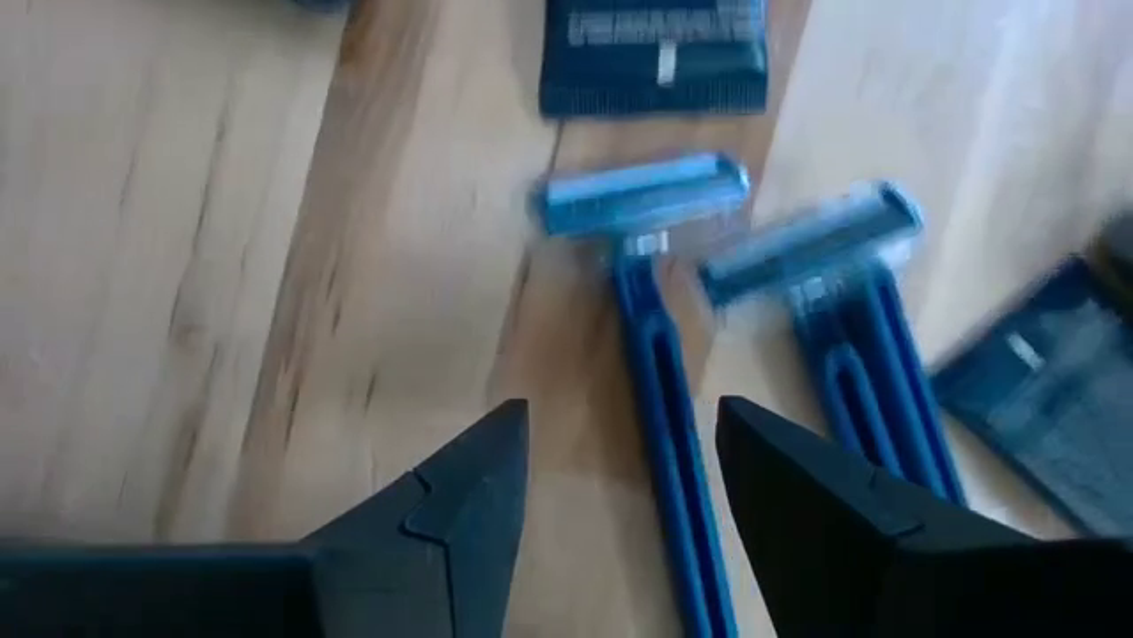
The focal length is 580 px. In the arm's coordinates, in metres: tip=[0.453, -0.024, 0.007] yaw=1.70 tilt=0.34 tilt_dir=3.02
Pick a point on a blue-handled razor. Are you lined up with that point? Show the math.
Blue-handled razor: pixel (620, 206)
Spot straight below the gripper: (625, 407)
Offset right in the picture ≈ -0.002 m
Offset up in the picture ≈ 0.040 m
Picture right, in the arm's axes = (cos(yaw), sin(yaw)) = (cos(1.70), sin(1.70)) = (-0.129, 0.992)
Picture up, in the arm's axes = (-sin(yaw), cos(yaw)) = (-0.992, -0.129)
Move = offset right * picture right + offset up * picture up = -0.002 * (-0.129, 0.992) + 0.040 * (-0.992, -0.129) = (-0.039, -0.007) m
Target = tip + move = (0.453, -0.024) + (-0.039, -0.007) = (0.414, -0.031) m
Distance to move = sqrt((-0.039)^2 + (-0.007)^2) = 0.040 m
Lined up (within 0.02 m)? 0.040 >= 0.02, so no
